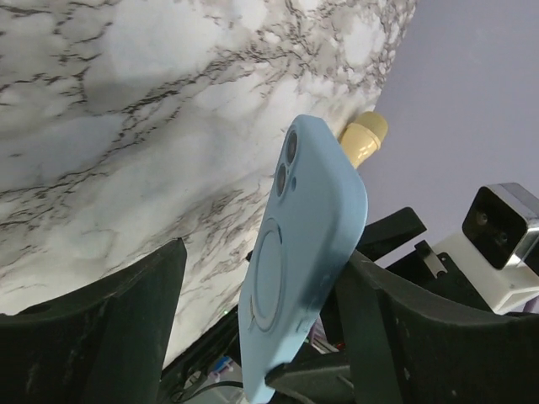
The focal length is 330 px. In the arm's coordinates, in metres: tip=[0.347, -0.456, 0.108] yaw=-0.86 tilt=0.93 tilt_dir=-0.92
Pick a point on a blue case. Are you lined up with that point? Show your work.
Blue case: pixel (315, 215)
Going straight down, the gripper lands at: (257, 247)
Error right in the image ≈ 0.011 m
Error up in the image ≈ 0.030 m
Image right, in the arm's axes = (cos(yaw), sin(yaw)) = (cos(-0.86), sin(-0.86)) = (0.652, -0.758)
Image up, in the arm's axes = (-sin(yaw), cos(yaw)) = (0.758, 0.652)
Move = error right × image right + error up × image up = 0.011 × (0.652, -0.758) + 0.030 × (0.758, 0.652) = (0.030, 0.011) m
New position = tip + move = (0.347, -0.456) + (0.030, 0.011) = (0.377, -0.445) m
Length of the move = √(0.030² + 0.011²) = 0.032 m
Lined up (within 0.02 m)? 0.032 ≥ 0.02, so no
